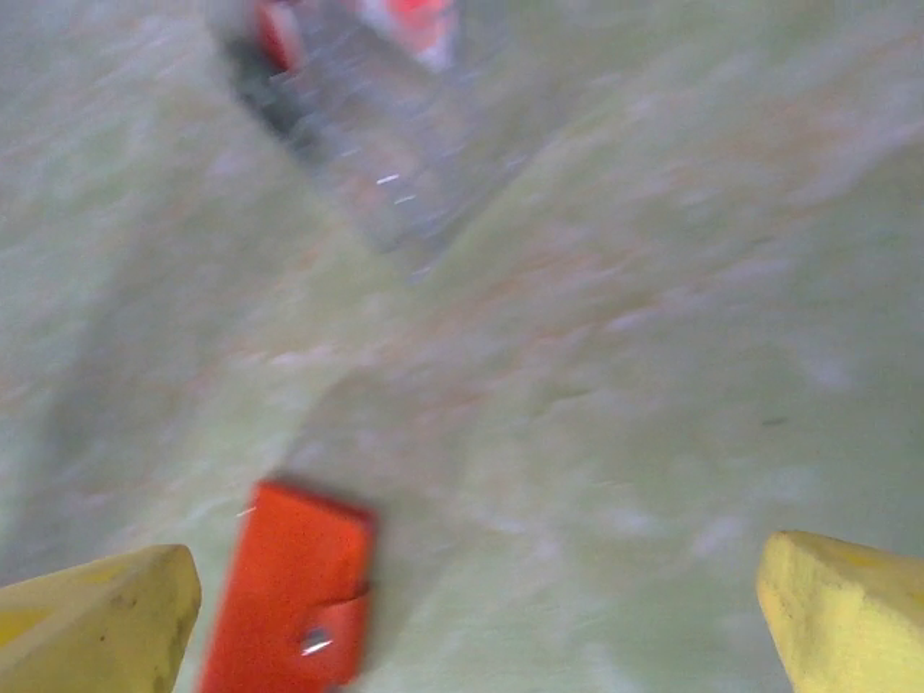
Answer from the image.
In the photo, the orange folding card holder at (290, 628) is found to the left of the gripper.
In the end effector frame, the vertical misalignment between the approach axis and the orange folding card holder at (290, 628) is six inches down.
